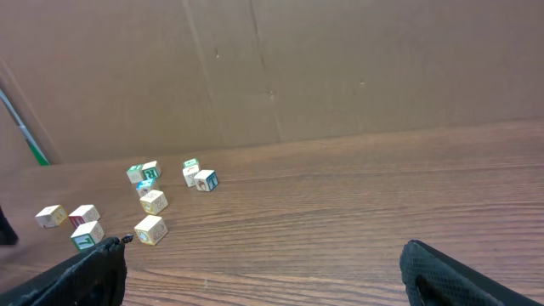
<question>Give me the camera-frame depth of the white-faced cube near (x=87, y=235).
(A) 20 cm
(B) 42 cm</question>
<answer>(B) 42 cm</answer>
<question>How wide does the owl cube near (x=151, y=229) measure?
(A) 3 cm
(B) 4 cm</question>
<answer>(B) 4 cm</answer>
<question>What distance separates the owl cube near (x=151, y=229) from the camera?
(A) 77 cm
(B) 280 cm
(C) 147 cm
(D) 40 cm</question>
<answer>(D) 40 cm</answer>
